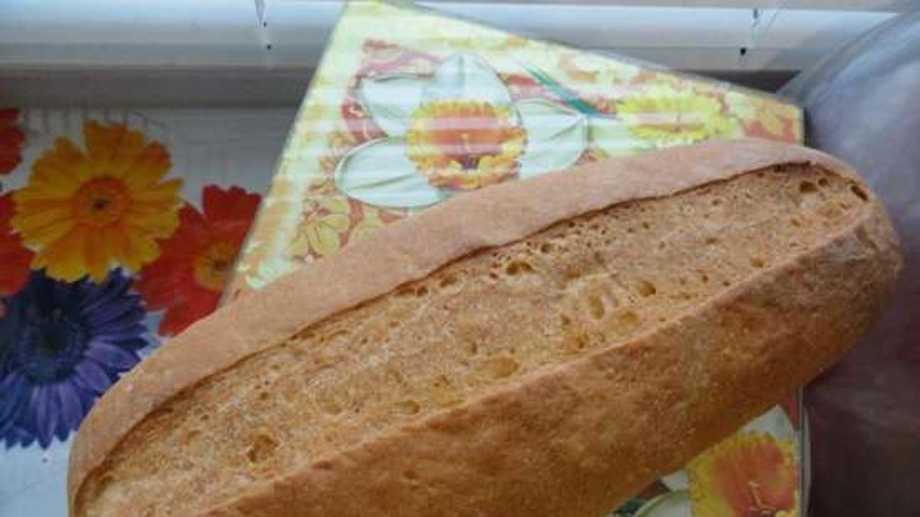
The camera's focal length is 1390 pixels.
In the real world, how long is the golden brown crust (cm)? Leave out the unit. 27.0
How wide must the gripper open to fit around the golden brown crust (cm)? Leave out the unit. 9.8
